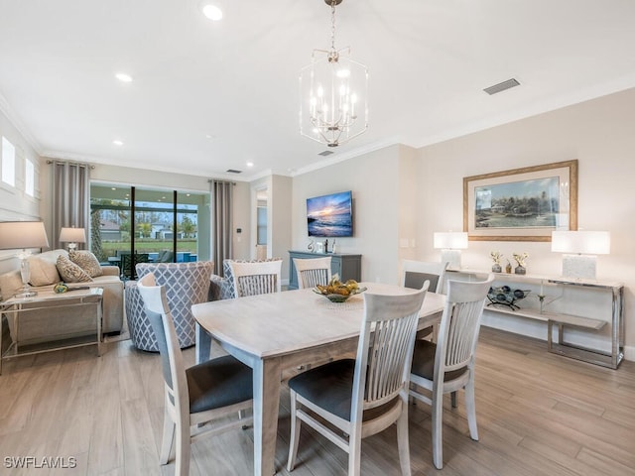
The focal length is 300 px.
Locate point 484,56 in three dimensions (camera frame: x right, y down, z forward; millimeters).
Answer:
(1452, -1581, 2609)

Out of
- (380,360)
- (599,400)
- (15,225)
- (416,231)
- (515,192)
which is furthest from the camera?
(416,231)

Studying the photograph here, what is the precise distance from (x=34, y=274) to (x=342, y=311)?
3.69 metres

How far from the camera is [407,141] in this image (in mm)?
4691

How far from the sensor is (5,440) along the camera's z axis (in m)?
1.79

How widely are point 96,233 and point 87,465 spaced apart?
21.1ft

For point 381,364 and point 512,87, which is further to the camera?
point 512,87

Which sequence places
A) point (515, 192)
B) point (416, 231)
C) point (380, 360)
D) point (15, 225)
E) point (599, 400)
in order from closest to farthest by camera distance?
1. point (380, 360)
2. point (599, 400)
3. point (15, 225)
4. point (515, 192)
5. point (416, 231)

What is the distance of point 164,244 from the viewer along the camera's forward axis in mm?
7434

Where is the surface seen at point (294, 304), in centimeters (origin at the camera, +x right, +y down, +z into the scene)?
(-16, 46, 206)

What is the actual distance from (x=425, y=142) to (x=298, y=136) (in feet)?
6.60

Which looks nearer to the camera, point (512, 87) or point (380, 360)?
point (380, 360)

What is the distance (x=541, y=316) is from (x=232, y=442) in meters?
3.25

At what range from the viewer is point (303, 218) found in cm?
689

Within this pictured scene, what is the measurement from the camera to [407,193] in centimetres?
472

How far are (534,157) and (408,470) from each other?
146 inches

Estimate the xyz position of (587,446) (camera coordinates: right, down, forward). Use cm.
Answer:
(161, 125, 179)

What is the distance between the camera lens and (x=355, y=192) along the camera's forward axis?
5410 millimetres

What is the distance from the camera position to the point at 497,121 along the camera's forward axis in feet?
12.8

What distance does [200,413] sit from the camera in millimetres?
1400

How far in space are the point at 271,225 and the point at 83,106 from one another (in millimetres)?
3957

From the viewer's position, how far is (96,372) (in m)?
2.71

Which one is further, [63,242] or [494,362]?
[63,242]
